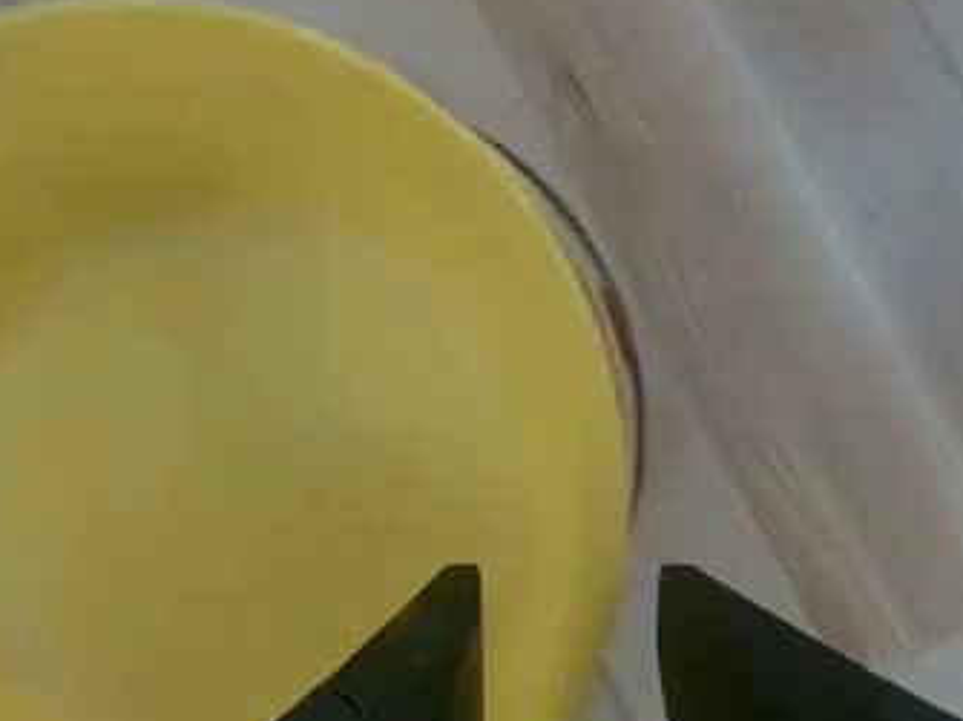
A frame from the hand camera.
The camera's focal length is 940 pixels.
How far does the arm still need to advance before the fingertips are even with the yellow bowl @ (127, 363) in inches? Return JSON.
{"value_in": 1.6}
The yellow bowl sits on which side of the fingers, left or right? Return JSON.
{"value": "left"}
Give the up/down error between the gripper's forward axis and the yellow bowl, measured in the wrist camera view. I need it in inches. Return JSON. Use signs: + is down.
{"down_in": -0.6}
